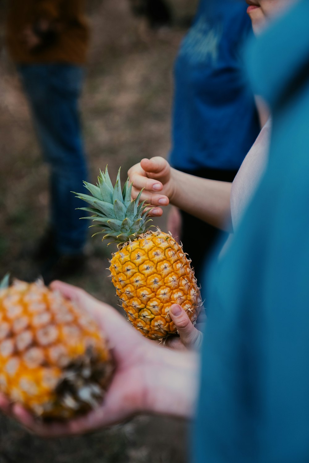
The breadth of the pineapple crown at (x=115, y=209) is about 101 millimeters.
The physical width of the pineapple at (x=142, y=260) comes out to 96 millimeters.
In the real world, the longest dimension of the pineapple at (x=142, y=260) is about 229 millimeters.
